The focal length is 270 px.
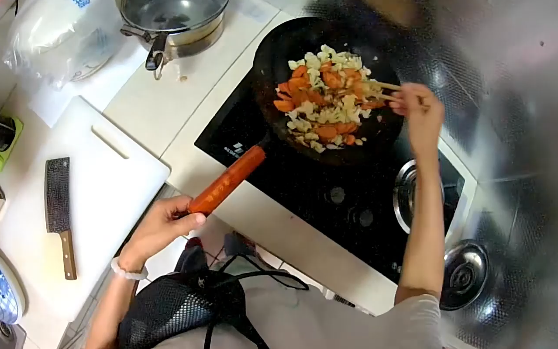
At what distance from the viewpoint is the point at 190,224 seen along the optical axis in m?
0.351

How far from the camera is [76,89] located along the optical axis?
0.504 metres

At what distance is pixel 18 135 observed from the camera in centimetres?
45.5

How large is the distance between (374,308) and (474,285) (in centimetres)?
30.9

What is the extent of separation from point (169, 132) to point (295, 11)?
1.616ft

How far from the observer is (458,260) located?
60.9cm

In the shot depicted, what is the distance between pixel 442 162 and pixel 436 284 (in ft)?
1.678

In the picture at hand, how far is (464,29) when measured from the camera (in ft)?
2.470

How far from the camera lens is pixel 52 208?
449 mm

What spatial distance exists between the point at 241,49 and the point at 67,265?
66.6 centimetres

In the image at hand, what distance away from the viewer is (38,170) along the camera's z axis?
0.459m

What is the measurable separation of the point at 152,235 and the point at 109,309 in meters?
0.133

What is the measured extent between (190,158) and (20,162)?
0.485 m

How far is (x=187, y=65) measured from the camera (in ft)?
1.955

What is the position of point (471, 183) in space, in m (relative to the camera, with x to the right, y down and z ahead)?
(0.694, 0.023, 0.772)

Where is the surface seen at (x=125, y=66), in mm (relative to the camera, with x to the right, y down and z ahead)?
(-364, -269, 538)

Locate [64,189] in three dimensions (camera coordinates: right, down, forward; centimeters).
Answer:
(-48.9, 3.2, 47.0)

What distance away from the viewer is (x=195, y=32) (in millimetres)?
555
